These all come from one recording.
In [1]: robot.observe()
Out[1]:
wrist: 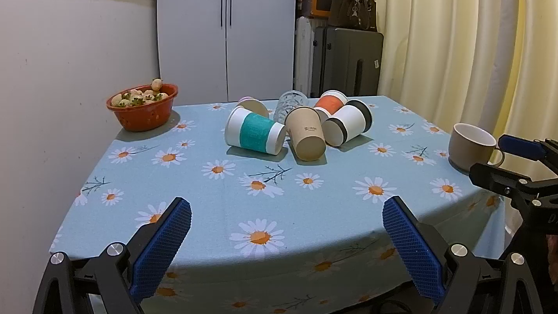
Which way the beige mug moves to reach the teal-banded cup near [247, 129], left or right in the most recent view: left.
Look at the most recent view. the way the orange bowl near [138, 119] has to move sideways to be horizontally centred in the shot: right.
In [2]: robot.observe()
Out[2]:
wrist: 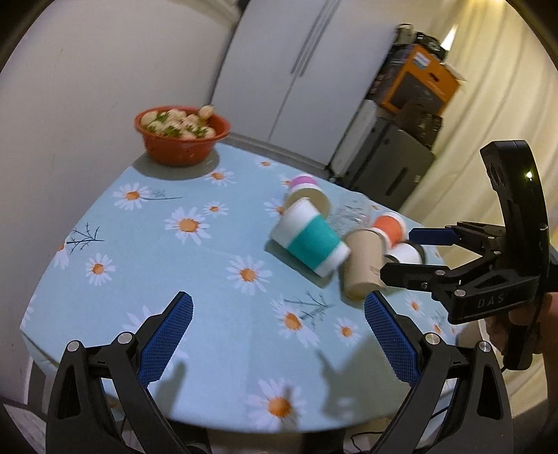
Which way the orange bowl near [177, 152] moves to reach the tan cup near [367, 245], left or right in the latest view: right.
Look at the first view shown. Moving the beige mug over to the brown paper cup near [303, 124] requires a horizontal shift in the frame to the left.
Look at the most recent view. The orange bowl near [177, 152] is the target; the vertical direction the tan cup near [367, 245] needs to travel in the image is up.
